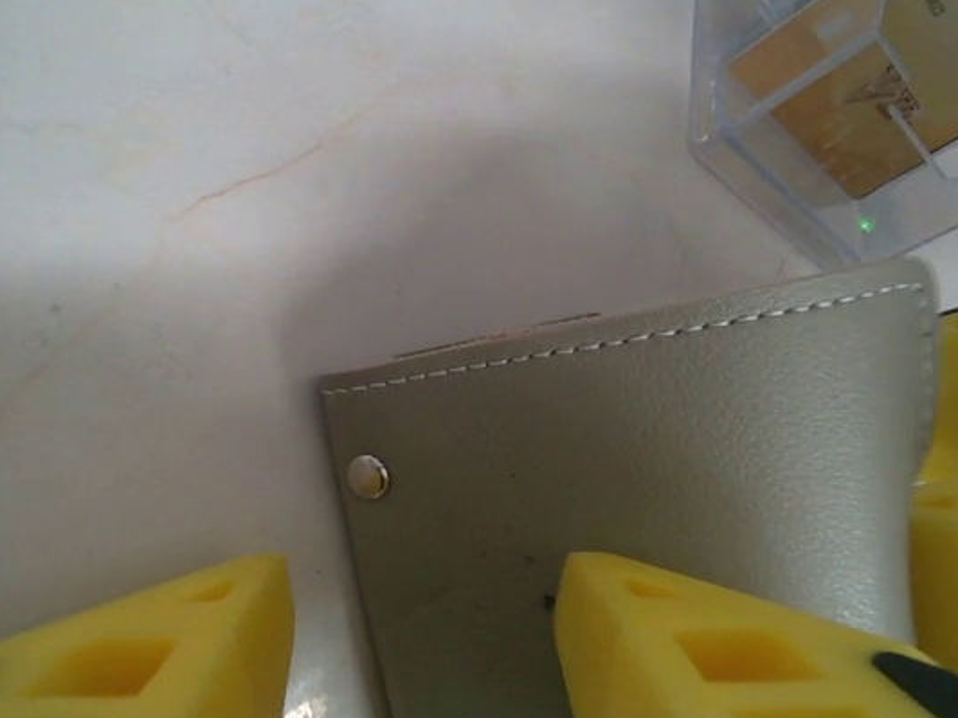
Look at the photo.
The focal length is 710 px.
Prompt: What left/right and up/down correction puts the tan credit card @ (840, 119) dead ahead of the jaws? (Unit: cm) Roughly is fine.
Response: 13 to the right; 4 up

